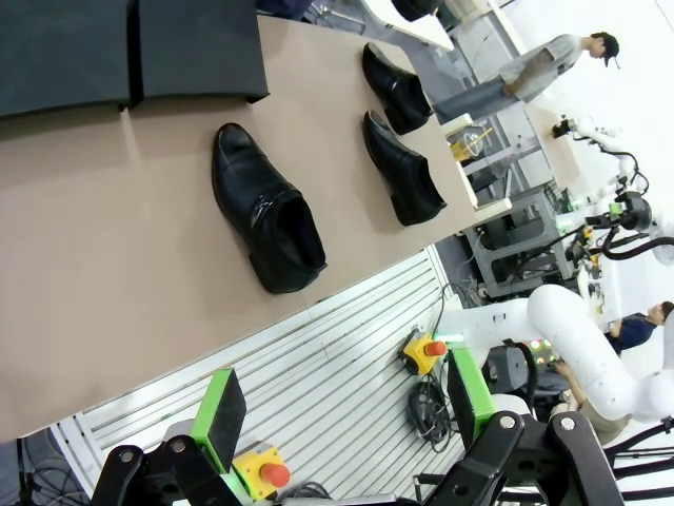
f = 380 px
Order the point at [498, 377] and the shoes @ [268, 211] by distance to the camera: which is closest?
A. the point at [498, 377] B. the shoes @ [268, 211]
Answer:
B. the shoes @ [268, 211]
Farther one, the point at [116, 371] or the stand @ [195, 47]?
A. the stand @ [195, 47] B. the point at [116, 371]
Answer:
A. the stand @ [195, 47]
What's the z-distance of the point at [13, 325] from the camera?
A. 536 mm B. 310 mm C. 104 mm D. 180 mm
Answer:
B. 310 mm
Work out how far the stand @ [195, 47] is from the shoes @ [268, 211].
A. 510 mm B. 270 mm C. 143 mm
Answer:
B. 270 mm
